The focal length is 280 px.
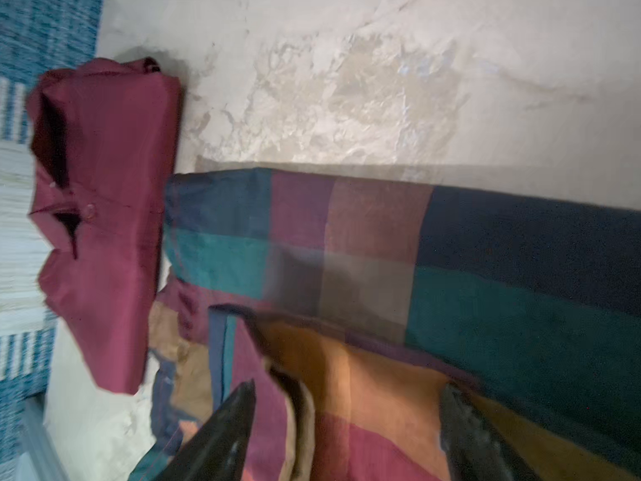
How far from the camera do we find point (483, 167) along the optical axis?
115 mm

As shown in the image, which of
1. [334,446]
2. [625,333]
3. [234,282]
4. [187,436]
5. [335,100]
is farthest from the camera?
[187,436]

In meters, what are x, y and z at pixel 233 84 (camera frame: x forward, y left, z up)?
(0.212, 0.062, 0.105)

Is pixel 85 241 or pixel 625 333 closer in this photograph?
pixel 625 333

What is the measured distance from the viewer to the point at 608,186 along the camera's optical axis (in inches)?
3.57

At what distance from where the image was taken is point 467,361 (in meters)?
0.090

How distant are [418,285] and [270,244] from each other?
3.64 inches

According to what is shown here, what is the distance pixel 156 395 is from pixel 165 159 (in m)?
0.173

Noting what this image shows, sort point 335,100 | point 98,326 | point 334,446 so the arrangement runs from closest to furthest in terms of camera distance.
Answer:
point 334,446 < point 335,100 < point 98,326

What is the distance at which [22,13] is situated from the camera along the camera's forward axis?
0.369 m

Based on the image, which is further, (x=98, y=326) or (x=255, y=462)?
(x=98, y=326)

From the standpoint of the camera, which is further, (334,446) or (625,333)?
(334,446)

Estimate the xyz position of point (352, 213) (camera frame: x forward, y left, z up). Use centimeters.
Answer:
(12.7, -1.5, 1.1)

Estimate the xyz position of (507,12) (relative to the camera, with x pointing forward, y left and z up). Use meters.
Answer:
(0.110, -0.077, 0.088)

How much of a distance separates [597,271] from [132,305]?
294 mm

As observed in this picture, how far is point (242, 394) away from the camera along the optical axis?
0.089 meters

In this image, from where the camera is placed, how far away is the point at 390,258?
0.111m

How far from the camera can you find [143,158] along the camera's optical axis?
0.765 feet

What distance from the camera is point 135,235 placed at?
23.9 centimetres

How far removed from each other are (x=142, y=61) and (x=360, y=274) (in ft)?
0.816

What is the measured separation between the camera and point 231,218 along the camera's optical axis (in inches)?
7.24

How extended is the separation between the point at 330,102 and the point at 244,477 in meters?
0.177

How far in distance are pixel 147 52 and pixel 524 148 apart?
330 millimetres
